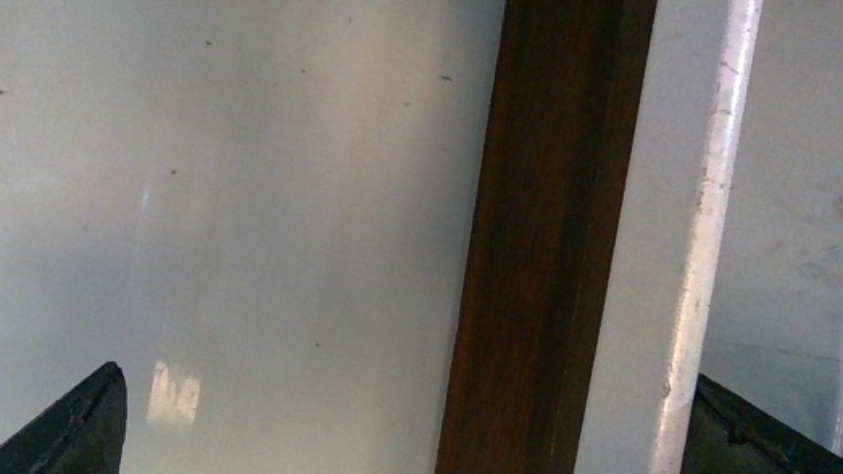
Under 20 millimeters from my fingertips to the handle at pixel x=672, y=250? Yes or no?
No.

